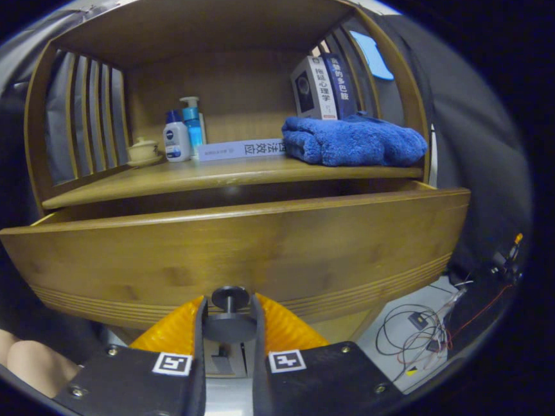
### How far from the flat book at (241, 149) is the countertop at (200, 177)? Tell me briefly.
Going straight from the countertop at (200, 177) to the flat book at (241, 149) covers 7.4 in.

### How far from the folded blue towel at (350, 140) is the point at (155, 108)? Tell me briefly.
Going straight from the point at (155, 108) to the folded blue towel at (350, 140) covers 19.8 in.

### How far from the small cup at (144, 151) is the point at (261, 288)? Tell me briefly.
Going straight from the point at (261, 288) to the small cup at (144, 151) covers 16.7 in.

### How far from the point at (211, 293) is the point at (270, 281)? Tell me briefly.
Going straight from the point at (270, 281) to the point at (211, 293) covers 1.7 in.

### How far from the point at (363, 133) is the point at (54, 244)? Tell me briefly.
Going straight from the point at (54, 244) to the point at (363, 133) covers 12.6 in.

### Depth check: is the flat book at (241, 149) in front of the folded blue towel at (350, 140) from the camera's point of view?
no

